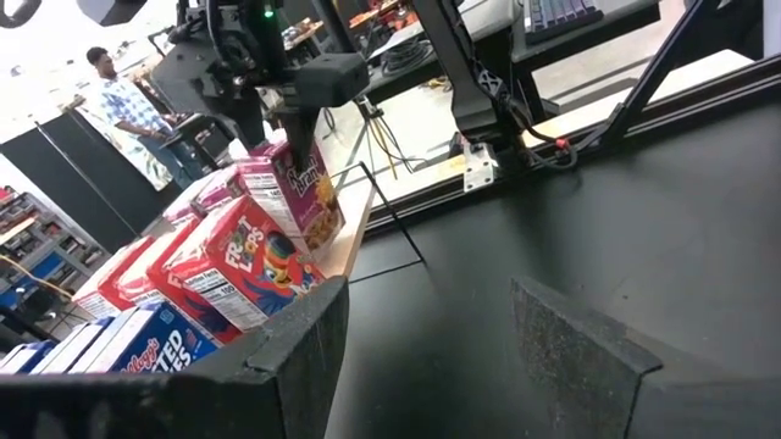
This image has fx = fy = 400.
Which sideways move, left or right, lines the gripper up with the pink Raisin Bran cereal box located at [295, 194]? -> left
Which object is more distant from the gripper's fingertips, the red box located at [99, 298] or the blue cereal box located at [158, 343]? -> red box
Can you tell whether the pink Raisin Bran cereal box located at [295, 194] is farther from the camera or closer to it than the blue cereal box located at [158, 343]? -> farther
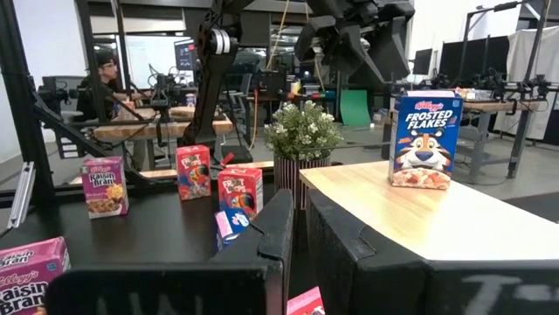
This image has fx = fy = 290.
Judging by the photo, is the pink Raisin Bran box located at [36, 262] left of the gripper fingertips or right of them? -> left
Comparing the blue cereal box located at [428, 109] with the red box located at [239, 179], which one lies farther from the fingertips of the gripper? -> red box
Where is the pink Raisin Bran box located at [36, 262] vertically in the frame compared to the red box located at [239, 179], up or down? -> down
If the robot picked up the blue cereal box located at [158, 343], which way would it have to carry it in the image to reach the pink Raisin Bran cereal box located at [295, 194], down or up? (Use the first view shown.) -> up
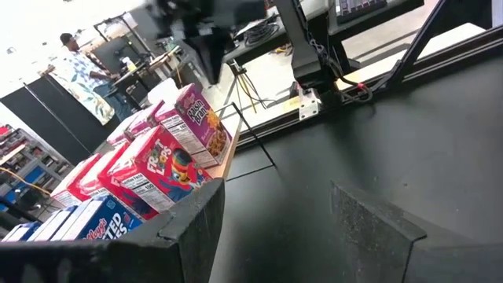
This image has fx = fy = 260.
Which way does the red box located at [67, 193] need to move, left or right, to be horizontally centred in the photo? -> right
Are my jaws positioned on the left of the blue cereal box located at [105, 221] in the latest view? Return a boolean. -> false
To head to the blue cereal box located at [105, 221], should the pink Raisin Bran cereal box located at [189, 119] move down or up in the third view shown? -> down
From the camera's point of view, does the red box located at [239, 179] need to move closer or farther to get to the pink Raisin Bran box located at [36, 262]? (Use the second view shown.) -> closer
